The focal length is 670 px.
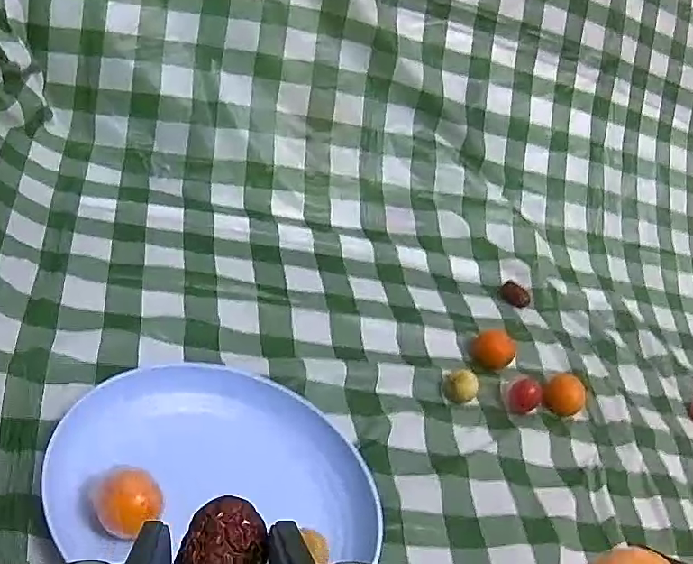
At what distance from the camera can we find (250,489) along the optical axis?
38.8 cm

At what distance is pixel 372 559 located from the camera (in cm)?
35.2

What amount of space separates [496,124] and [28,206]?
51.2cm

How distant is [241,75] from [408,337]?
1.018 ft

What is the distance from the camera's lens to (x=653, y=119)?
81.9 centimetres

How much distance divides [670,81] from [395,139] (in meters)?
0.42

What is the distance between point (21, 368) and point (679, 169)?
2.743 feet

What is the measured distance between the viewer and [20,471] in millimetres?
334

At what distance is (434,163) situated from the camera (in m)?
0.74

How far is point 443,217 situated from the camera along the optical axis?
0.72 m

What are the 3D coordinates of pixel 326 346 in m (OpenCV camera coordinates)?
(-0.016, 0.051, 0.531)

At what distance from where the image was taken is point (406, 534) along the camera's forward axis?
1.336 feet

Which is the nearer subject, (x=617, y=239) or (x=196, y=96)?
(x=196, y=96)

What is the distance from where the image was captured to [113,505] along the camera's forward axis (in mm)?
314

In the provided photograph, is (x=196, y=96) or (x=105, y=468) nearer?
(x=105, y=468)

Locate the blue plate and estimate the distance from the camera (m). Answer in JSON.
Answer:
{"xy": [207, 422], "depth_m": 0.417}

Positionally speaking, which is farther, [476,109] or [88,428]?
[476,109]

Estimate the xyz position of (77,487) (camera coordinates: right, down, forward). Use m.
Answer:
(-0.146, 0.112, 0.333)
